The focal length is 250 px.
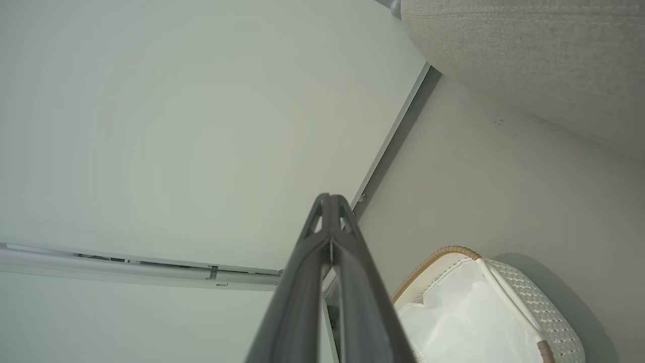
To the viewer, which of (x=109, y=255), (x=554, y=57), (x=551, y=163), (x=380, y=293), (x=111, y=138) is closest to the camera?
(x=380, y=293)

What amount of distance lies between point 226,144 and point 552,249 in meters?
0.735

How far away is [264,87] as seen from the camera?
628 mm

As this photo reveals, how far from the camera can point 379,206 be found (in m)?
0.858

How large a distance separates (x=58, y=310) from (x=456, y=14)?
1.009 meters

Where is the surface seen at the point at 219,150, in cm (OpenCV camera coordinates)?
(-28.6, -8.1, 69.1)

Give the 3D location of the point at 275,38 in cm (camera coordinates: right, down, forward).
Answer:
(-10.9, -33.3, 57.5)

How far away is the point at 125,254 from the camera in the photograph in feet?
2.641

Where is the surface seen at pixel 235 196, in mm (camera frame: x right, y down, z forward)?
(-272, 53, 780)

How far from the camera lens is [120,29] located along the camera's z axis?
0.507 meters

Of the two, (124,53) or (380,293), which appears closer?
(380,293)

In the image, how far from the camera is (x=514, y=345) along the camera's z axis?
35.7 centimetres

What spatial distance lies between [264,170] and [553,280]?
0.682 metres

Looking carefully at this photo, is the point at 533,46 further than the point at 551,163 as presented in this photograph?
No

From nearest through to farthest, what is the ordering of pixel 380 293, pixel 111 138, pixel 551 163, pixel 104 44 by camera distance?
1. pixel 380 293
2. pixel 551 163
3. pixel 104 44
4. pixel 111 138

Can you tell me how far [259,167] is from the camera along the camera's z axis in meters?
0.742

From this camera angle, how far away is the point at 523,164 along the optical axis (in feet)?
1.501

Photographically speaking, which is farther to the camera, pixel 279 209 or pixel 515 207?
pixel 279 209

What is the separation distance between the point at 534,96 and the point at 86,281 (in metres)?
1.042

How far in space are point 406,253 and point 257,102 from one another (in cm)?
57.7

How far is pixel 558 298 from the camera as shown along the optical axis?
14.31 inches

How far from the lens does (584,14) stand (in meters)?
0.141

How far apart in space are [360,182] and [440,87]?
1.223 ft
